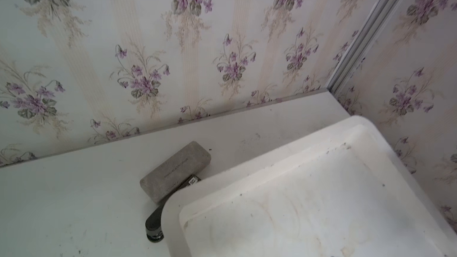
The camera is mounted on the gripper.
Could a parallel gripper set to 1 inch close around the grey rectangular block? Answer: no
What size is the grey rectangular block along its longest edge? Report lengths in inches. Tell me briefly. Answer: Around 6.3 inches long.
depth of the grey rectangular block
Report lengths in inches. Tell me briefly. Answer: Estimated at 18.6 inches.
